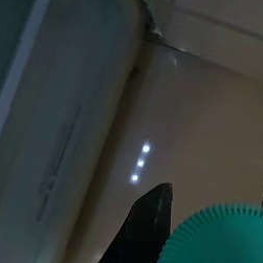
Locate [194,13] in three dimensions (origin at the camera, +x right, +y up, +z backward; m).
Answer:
(0.073, 0.135, -0.482)

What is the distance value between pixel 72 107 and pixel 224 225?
41.1cm

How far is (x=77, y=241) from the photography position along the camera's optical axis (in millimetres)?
642

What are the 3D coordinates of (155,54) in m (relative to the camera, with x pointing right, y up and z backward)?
(0.039, 0.119, -0.658)

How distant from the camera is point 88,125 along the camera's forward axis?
550 mm

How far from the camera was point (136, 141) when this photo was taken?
0.65m

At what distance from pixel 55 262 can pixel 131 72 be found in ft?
0.98

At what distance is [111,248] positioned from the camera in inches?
3.18

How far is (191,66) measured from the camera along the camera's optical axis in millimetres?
649

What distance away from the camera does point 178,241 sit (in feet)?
0.23

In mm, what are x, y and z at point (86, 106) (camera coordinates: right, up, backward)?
(-52, 29, -513)

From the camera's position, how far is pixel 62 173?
0.52m

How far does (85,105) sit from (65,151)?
0.193ft

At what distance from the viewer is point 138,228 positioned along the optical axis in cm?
8.3

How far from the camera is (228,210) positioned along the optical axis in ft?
0.23
